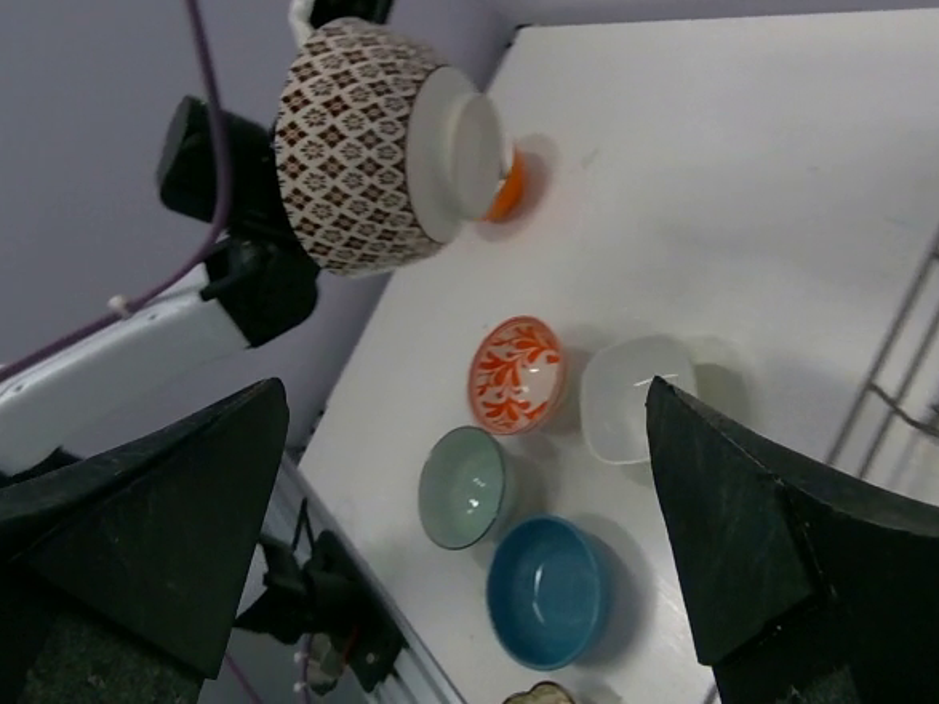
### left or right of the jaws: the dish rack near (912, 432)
From the hand's current position, the dish rack near (912, 432) is to the right.

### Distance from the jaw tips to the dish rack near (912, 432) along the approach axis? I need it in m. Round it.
To be level with the dish rack near (912, 432), the gripper must still advance 0.12 meters.

